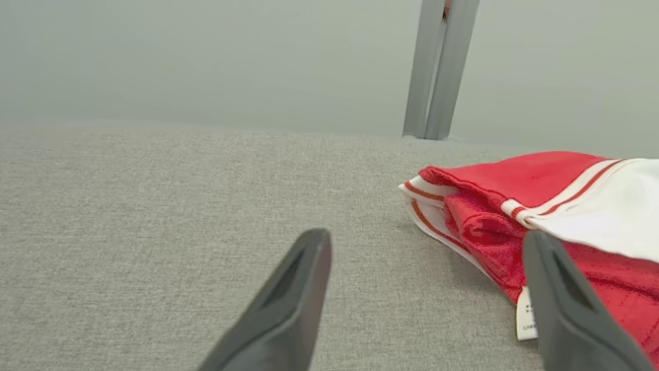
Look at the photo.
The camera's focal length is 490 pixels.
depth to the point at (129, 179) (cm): 34.0
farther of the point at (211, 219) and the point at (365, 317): point at (211, 219)
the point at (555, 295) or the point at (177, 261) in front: point at (555, 295)
